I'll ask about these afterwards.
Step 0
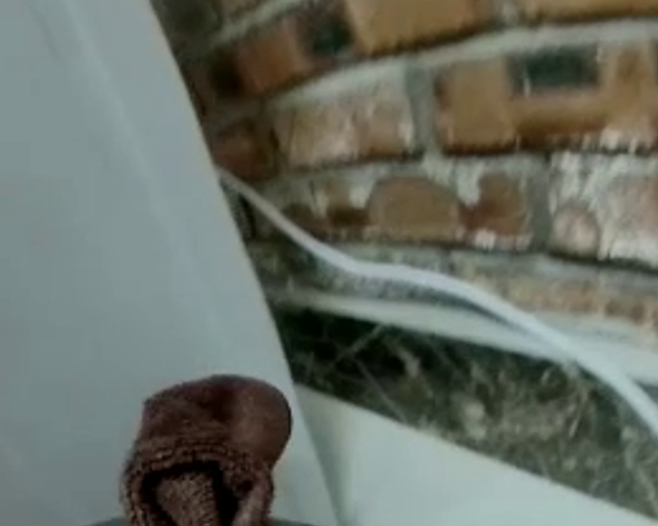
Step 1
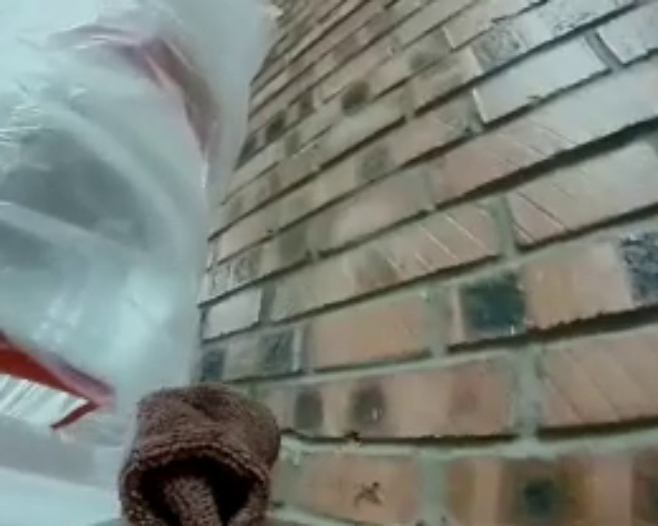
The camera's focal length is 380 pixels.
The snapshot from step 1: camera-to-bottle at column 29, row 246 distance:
11.5 centimeters.
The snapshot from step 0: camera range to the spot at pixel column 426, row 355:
29.7 centimeters.
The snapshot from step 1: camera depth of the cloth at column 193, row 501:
7.0 centimeters.
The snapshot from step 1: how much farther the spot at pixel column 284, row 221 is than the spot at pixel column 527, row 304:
21.8 centimeters.
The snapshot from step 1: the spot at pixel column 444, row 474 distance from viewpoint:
23.5 centimeters.
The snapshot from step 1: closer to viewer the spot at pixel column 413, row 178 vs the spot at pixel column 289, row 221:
The spot at pixel column 413, row 178.
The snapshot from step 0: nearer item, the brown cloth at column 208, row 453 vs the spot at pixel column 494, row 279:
The brown cloth at column 208, row 453.
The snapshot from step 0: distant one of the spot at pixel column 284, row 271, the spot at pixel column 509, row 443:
The spot at pixel column 284, row 271.
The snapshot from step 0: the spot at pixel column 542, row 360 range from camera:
23.9 centimeters.
